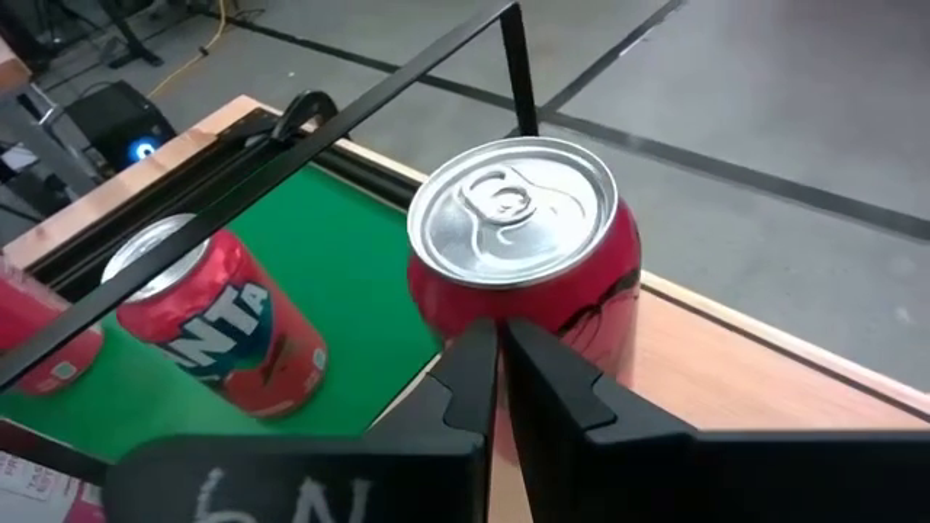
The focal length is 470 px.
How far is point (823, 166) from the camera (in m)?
1.352
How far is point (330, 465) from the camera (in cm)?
3.6
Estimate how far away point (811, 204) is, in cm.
127.5
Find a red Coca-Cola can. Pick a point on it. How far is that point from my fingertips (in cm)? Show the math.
Where the fingertips would meet: pixel (508, 339), depth ≈ 10.9 cm
Red Coca-Cola can: pixel (520, 225), depth ≈ 11.7 cm
Forward = object depth − fingertip depth = 11.7 − 10.9 = 0.8 cm
Right of the fingertips ≈ 0.4 cm
Down from the fingertips ≈ -2.7 cm
Distance = √(forward² + right² + down²) = √(0.8² + 0.4² + (-2.7)²) = 2.8 cm
